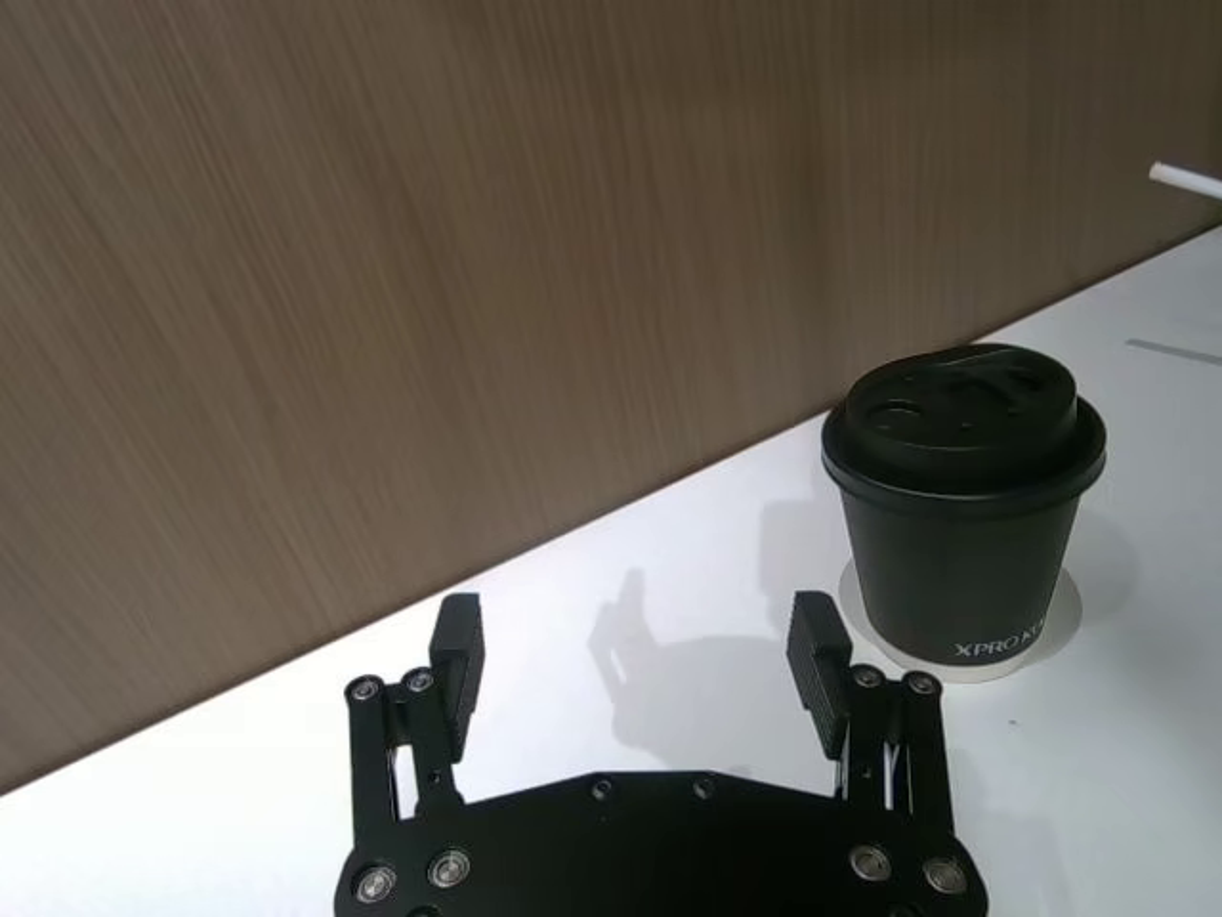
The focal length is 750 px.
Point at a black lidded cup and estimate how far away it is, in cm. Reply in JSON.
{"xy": [967, 507], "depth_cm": 22.9}
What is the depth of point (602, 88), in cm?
34.6
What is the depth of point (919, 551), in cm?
24.8
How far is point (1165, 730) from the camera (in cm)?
25.1
